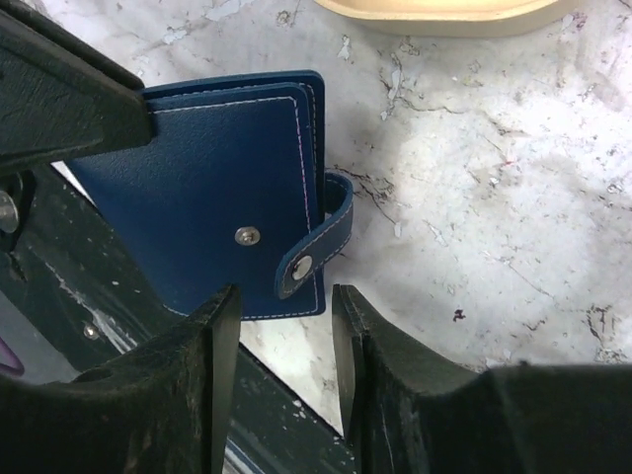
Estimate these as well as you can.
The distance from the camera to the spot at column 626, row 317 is 15 cm.
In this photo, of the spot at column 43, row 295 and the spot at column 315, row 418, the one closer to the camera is the spot at column 315, row 418.
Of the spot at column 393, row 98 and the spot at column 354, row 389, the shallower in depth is the spot at column 354, row 389.
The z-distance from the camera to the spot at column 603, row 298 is 15 cm.
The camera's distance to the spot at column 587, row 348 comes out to 15 cm.
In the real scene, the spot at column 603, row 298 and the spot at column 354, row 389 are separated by 11 cm, point to point.
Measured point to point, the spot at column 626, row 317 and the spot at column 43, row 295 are 33 cm apart.
